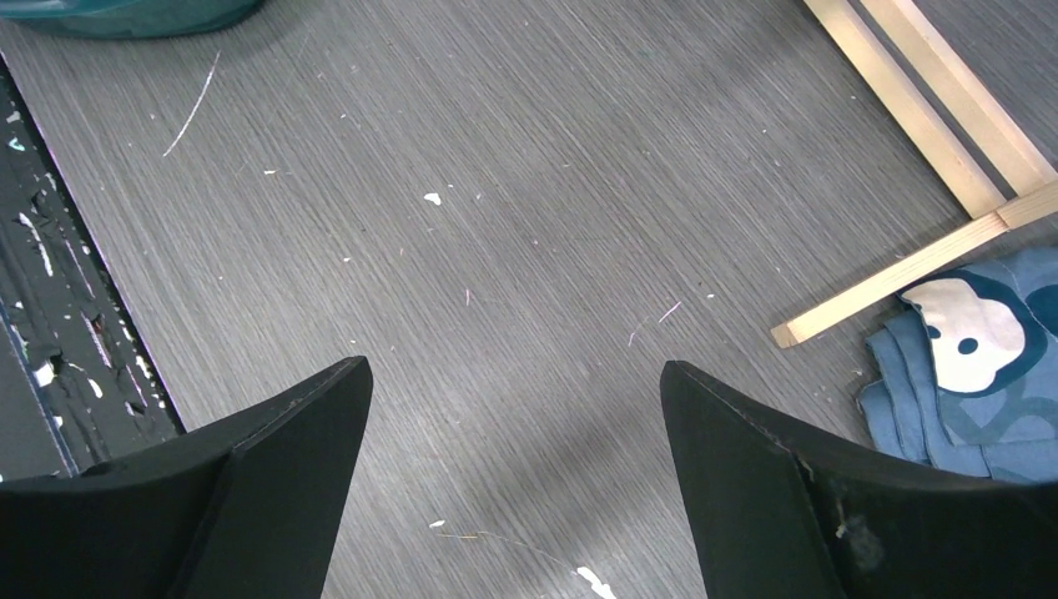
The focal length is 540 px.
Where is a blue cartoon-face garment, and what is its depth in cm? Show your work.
Position in the image: (986, 333)
Opposite edges: (956, 269), (1003, 387)
Span in the image = √((1003 − 956)² + (387 − 269)²) = 127 px
Actual span ≈ 6.3 cm
Distance = focal length × actual span ÷ span in the image = 540 × 6.3 ÷ 127 = 26.8 cm
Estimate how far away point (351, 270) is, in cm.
32.0
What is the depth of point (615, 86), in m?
0.334
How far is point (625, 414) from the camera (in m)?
0.294
